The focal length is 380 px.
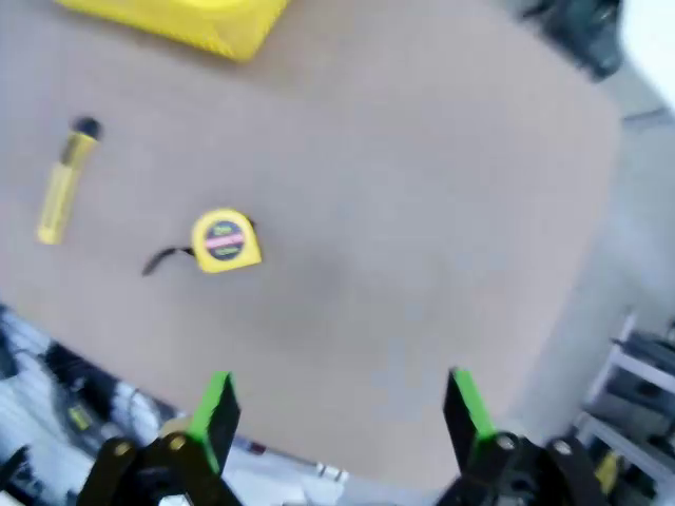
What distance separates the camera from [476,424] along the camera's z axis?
0.10 metres

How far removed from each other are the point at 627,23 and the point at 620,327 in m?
1.62

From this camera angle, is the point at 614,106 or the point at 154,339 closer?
the point at 154,339

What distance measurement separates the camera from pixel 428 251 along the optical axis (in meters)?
0.40

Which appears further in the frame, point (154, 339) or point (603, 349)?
point (603, 349)

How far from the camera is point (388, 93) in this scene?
37.1 cm

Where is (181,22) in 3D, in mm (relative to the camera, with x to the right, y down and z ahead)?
(-130, -200, 256)

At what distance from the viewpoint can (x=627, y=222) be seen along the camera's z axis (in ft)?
4.81

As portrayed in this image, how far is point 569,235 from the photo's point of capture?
414mm

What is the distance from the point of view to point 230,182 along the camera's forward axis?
0.36 metres

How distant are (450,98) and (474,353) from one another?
0.945 feet

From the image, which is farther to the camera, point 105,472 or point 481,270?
point 481,270

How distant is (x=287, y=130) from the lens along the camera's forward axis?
0.36 m

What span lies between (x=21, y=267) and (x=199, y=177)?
0.26 meters

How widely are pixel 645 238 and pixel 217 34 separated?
206.2 cm

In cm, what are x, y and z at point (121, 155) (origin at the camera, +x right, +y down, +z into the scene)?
(-22.7, -11.3, 34.8)

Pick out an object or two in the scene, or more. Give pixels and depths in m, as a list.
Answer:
- strap (159, 260): 0.366 m
- small round yellow tape measure (224, 240): 0.351 m

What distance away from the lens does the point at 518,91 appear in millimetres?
386
